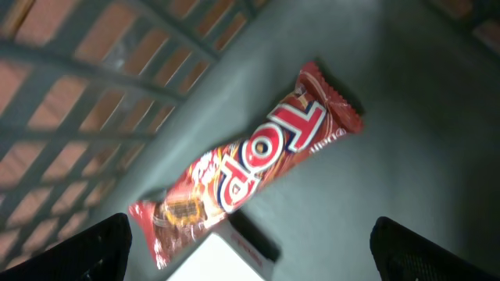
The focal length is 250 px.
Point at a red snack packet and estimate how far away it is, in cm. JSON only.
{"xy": [313, 117], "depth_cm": 14.8}
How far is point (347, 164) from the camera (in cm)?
16.8
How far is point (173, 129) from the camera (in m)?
0.186
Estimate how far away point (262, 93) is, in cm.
17.6
